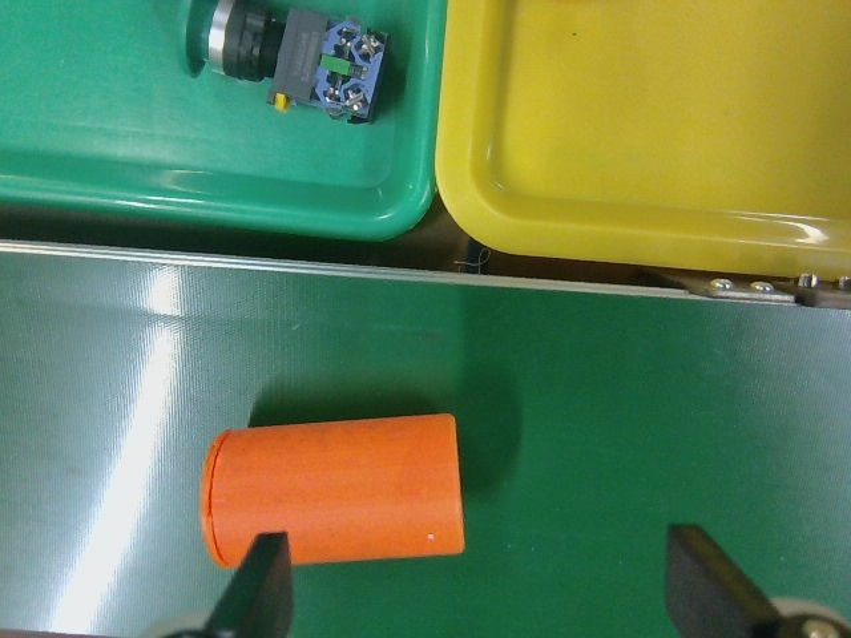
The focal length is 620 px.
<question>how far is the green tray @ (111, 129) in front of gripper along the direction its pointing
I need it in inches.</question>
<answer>4.7 in</answer>
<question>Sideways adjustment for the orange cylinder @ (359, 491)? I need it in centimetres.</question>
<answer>left by 3.3 cm</answer>
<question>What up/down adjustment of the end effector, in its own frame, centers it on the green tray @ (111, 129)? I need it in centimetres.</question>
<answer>up by 12.7 cm</answer>
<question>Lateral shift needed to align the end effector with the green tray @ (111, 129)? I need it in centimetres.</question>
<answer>left by 14.9 cm</answer>
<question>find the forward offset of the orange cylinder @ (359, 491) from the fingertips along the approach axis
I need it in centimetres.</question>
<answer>3.1 cm</answer>
